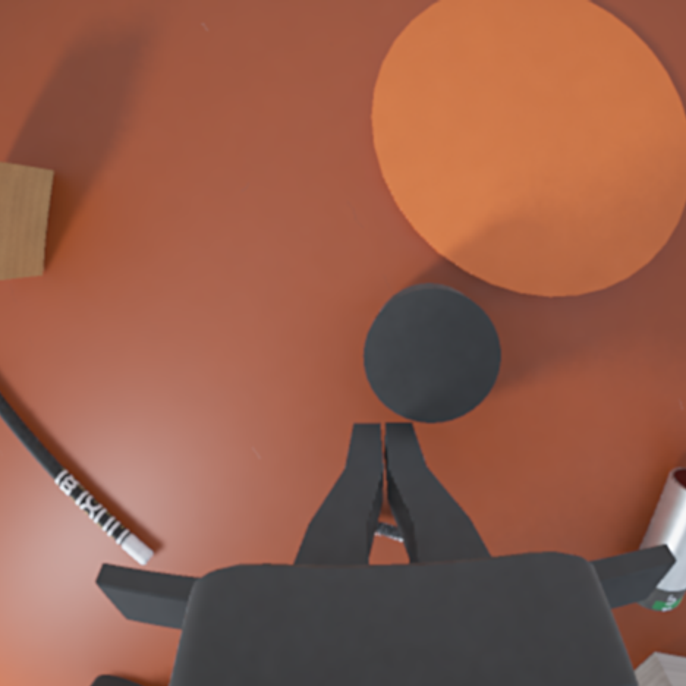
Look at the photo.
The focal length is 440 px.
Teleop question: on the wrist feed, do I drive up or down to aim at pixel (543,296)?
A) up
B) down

A)

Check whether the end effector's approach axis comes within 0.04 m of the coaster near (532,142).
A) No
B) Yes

A)

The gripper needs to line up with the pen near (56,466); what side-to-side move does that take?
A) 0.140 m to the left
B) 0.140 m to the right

A)

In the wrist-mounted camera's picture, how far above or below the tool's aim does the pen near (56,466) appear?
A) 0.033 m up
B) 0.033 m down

B)

